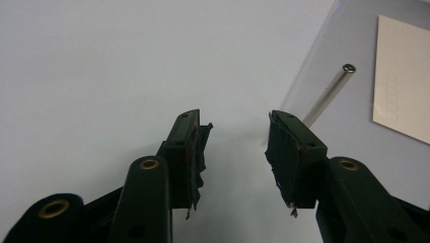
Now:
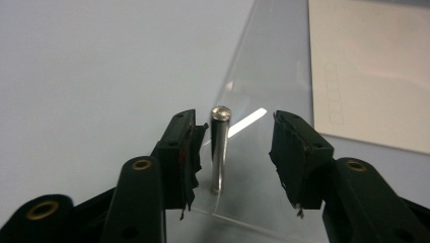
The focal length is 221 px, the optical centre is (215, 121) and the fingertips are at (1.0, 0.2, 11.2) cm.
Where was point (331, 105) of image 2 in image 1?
[388, 105]
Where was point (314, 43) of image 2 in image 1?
[380, 57]
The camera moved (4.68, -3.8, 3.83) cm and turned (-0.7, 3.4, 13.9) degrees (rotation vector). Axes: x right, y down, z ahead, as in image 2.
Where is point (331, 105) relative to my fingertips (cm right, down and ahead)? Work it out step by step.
In image 1: (388, 105)
Lens distortion: small
With the camera's turn undone = (388, 105) rotated by (0.7, -3.4, -13.9) degrees = (359, 65)
Shift in y = 65 - 105 = -40 px
Pixels from centre = 65 - 121 = -56 px
Depth = (focal length * move down - pixels from centre * move ahead) / shift = (221 * (-3.8) - (-56) * 3.83) / (-40) = (-839.8 - (-214.48)) / (-40) = -625.32 / (-40) = 15.6 cm
Right of the camera = (x - centre x) * depth / focal length = (331 - 215) * 15.6 / 221 = 8.2 cm
Down from the camera = (y - centre y) * depth / focal length = (105 - 121) * 15.6 / 221 = -1.1 cm
Offset = (right, down, depth) - fingertips = (8.2, -1.1, 15.6) - (1.0, 0.2, 11.2) = (7.2, -1.3, 4.4) cm
Between the fingers? no
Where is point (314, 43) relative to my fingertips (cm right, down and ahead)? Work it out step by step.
In image 1: (380, 57)
Lens distortion: small
With the camera's turn undone = (380, 57) rotated by (0.7, -3.4, -13.9) degrees = (342, 22)
Shift in x = 342 - 314 = 28 px
Pixels from centre = 342 - 215 = 127 px
Depth = (focal length * move right - pixels from centre * move ahead) / shift = (221 * 4.68 - 127 * 3.83) / 28 = (1034.28 - 486.41) / 28 = 547.87 / 28 = 19.6 cm
Right of the camera: about 8.9 cm
Down from the camera: about -7.1 cm
Offset = (right, down, depth) - fingertips = (8.9, -7.1, 19.6) - (1.0, 0.2, 11.2) = (7.9, -7.3, 8.4) cm
Between the fingers? no
